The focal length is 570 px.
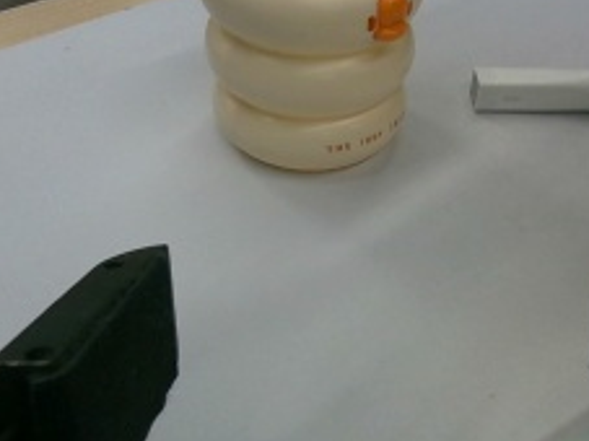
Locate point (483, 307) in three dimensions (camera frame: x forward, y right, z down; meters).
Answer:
(0.231, 0.080, 0.037)

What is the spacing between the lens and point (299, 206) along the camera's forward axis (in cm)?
27.5

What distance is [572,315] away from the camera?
227mm

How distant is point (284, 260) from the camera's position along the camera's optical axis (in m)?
0.25

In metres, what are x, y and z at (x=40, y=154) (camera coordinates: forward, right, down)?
(0.305, -0.131, -0.034)

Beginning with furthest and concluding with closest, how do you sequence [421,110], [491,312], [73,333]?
[421,110]
[491,312]
[73,333]

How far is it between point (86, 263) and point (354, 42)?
0.15m

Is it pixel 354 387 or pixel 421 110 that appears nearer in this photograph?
pixel 354 387

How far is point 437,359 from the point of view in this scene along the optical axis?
21.4 cm

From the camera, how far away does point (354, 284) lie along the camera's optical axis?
0.793 feet

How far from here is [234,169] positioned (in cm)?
29.4

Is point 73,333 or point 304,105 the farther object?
point 304,105

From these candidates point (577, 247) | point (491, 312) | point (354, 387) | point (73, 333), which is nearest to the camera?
point (73, 333)

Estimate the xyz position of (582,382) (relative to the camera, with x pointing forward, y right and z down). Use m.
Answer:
(0.205, 0.111, 0.062)

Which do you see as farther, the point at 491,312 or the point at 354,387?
the point at 491,312

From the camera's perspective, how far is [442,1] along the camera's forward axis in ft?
1.41

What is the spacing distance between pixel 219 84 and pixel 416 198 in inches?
4.50

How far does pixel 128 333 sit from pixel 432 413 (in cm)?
15.0

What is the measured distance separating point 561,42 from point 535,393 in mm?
282

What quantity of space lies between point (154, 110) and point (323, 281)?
15.6 cm

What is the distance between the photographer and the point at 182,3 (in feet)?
1.40

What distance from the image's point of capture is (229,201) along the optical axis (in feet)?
0.91

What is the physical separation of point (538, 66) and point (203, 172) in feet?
0.77
